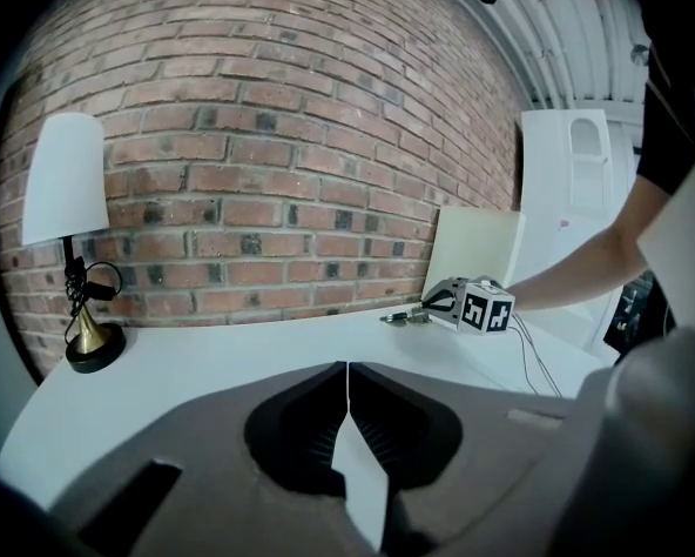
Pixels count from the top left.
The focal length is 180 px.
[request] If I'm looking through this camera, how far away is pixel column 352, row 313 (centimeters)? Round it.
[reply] 46 cm.
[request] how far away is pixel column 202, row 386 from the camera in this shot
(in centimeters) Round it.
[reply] 19 cm.
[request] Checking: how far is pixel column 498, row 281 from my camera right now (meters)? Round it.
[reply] 0.37 m.
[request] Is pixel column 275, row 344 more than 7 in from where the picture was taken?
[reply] Yes.
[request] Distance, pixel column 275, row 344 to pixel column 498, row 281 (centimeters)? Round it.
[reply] 53 cm.
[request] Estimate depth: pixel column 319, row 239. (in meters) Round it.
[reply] 0.37 m.
